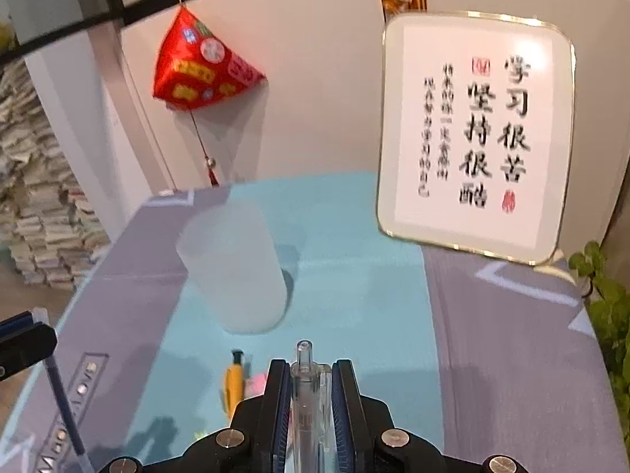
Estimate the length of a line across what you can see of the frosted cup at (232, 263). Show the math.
Real span: about 11.9 cm
Edge pixels: (209, 208), (263, 333)
Span in the image = sqrt((263 - 209)^2 + (333 - 208)^2) = 136 px
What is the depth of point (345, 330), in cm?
29.5
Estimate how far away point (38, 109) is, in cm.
67.7
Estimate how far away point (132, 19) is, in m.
0.514
